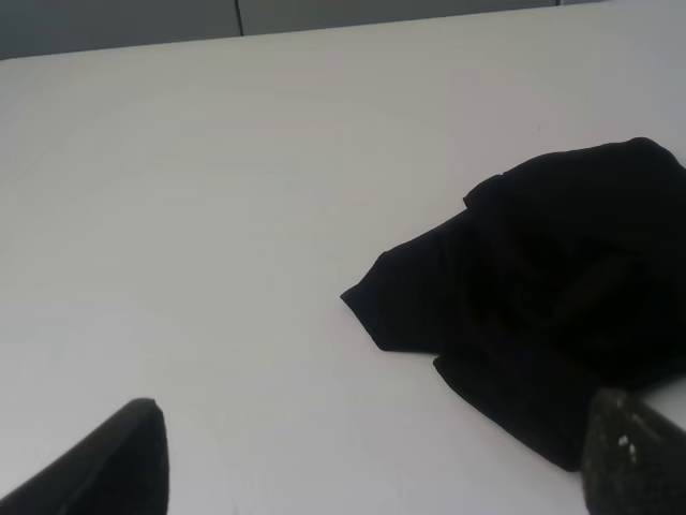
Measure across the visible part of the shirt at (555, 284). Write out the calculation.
True size ~ 15.9 cm
Edge pixels: (472, 190), (645, 386)
Apparent size = sqrt((645 - 472)**2 + (386 - 190)**2) = 261 px
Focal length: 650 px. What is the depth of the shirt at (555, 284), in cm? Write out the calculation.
Depth = focal length * true size / apparent size = 650 * 15.9 / 261 = 39.6 cm
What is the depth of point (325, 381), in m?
0.421
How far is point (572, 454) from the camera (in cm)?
36.1
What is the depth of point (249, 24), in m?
0.707
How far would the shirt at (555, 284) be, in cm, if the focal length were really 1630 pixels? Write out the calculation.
Depth = focal length * true size / apparent size = 1630 * 15.9 / 261 = 99.3 cm
